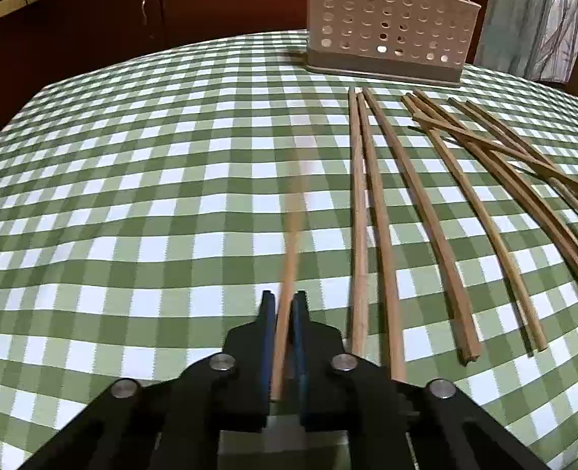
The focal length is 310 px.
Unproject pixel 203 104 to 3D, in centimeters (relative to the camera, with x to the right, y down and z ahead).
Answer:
(-7.3, -11.0, 24.4)

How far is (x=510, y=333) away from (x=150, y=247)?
0.603 ft

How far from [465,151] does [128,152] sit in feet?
0.838

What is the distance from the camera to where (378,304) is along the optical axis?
0.133 m

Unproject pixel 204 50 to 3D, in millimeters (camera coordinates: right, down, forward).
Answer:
(-107, -235, 342)

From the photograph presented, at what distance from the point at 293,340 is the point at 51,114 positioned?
34.9 cm

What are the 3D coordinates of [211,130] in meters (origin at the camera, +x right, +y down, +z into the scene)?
(-0.056, -0.076, 0.215)

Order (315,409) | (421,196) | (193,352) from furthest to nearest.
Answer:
1. (421,196)
2. (193,352)
3. (315,409)

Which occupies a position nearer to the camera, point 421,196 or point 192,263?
point 192,263

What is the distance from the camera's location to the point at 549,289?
0.133 m

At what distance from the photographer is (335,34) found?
0.849 ft

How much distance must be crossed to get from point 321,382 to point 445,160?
0.185m

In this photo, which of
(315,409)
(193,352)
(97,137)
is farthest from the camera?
(97,137)

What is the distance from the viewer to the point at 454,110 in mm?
256

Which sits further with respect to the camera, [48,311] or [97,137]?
[97,137]

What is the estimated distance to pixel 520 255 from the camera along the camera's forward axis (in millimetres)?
147

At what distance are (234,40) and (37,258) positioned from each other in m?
0.421

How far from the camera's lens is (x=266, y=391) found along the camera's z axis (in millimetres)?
70

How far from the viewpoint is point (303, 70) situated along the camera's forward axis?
0.295 meters

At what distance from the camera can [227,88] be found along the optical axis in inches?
10.32

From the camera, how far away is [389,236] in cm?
15.1

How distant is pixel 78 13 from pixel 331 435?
0.820 metres

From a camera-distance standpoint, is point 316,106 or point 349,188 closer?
point 349,188
